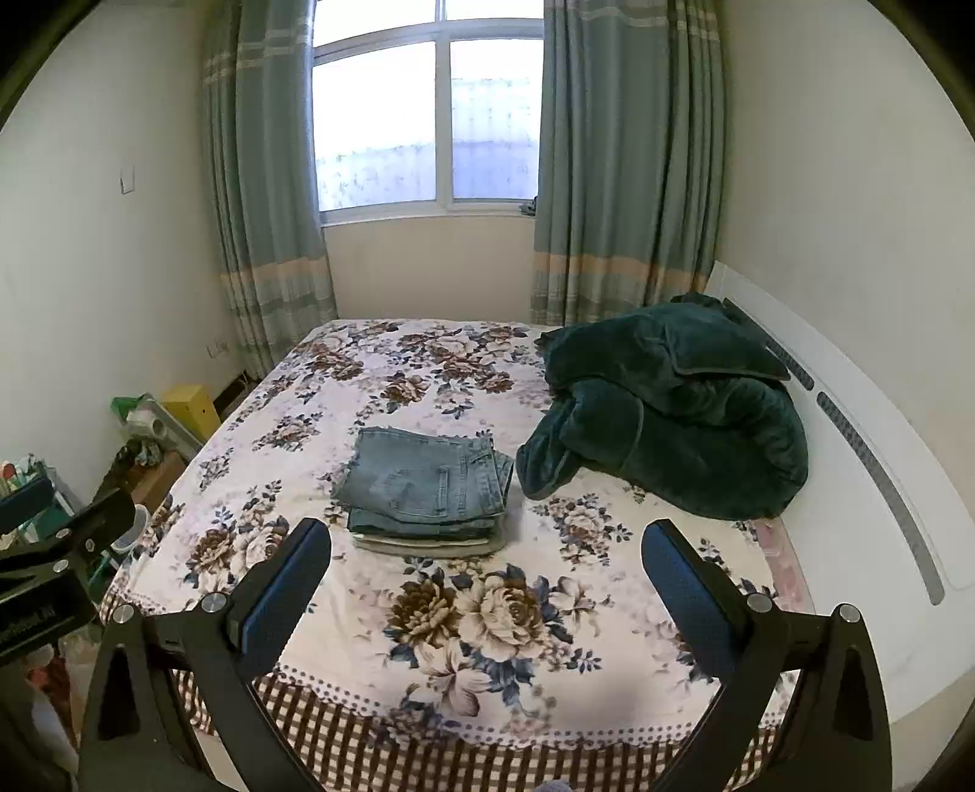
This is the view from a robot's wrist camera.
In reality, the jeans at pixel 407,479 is 29.8 cm wide.
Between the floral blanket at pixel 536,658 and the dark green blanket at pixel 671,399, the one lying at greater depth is the dark green blanket.
